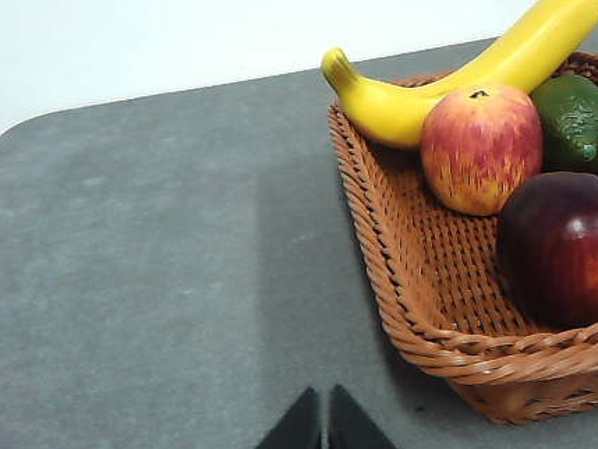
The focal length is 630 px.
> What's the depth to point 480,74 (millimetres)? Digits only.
405
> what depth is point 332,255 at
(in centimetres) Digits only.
38.3
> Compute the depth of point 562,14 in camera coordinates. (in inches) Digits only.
15.7
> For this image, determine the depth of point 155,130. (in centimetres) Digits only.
62.4
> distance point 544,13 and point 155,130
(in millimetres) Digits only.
369
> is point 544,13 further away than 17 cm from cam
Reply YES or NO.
YES
